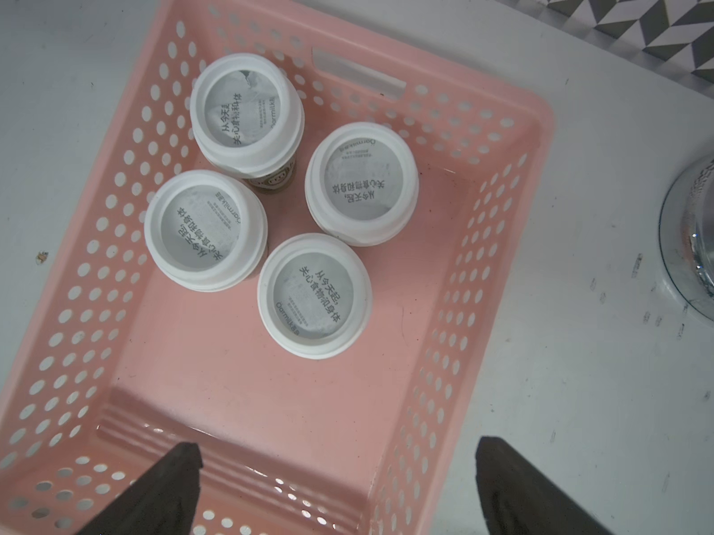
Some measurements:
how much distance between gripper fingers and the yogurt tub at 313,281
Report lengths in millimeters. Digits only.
104
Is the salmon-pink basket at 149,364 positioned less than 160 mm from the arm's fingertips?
No
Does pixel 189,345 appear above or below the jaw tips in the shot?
Above
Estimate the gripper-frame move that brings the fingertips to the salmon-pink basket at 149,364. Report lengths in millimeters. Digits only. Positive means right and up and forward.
[-147, -85, 132]
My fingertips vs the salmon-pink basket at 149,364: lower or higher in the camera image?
Lower
